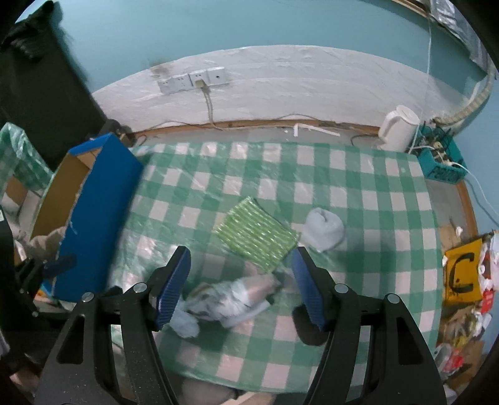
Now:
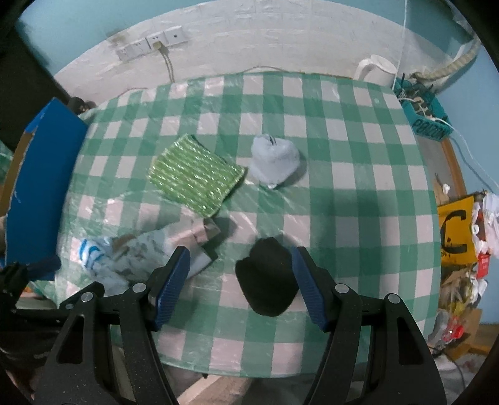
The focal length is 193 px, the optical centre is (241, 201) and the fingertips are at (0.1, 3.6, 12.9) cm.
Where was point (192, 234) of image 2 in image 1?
[264, 288]
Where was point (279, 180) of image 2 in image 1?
[327, 247]
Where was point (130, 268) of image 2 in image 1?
[206, 311]
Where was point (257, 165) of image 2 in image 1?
[311, 234]
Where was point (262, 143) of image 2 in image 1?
[318, 219]
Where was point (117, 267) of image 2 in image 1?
[191, 309]
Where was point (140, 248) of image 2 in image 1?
[219, 296]
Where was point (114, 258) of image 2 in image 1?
[190, 302]
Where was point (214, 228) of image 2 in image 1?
[278, 282]
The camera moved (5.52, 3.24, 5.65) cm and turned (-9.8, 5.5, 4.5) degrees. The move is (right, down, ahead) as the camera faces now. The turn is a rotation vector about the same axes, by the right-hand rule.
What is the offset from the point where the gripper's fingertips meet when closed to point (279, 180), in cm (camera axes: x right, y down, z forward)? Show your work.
Same point in image 1: (327, 247)
Lens distortion: too large to triangulate
Estimated depth ≈ 19.1 cm
Right of the camera = (x - centre x) × depth / focal length = (279 - 241) × 19.1 / 193 = 3.8 cm
Down from the camera = (y - centre y) × depth / focal length = (180 - 201) × 19.1 / 193 = -2.1 cm
Offset = (right, down, depth) - fingertips = (3.8, -2.1, 19.1) - (0.1, 3.6, 12.9) = (3.7, -5.7, 6.2) cm
Between the fingers? no
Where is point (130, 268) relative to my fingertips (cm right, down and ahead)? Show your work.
Same point in image 1: (206, 311)
Lens distortion: too large to triangulate
Estimated depth ≈ 15.3 cm
Right of the camera ≈ -10.6 cm
Down from the camera ≈ 6.4 cm
Offset = (right, down, depth) - fingertips = (-10.6, 6.4, 15.3) - (0.1, 3.6, 12.9) = (-10.7, 2.8, 2.4) cm
Between the fingers? no
